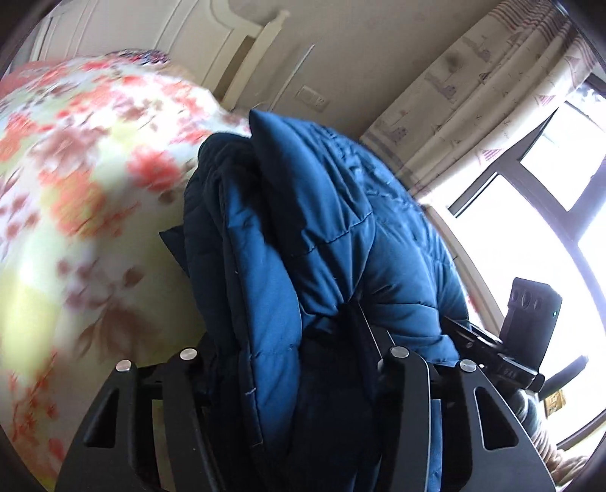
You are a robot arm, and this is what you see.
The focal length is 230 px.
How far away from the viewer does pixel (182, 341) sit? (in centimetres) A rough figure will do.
Approx. 12 cm.
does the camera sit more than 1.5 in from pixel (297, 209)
Yes.
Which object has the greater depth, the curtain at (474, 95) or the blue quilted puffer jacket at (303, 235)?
The curtain.
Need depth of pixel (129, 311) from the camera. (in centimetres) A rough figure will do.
Approx. 11 cm.
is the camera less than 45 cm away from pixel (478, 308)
No.
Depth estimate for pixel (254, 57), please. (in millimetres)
Approx. 766 mm.
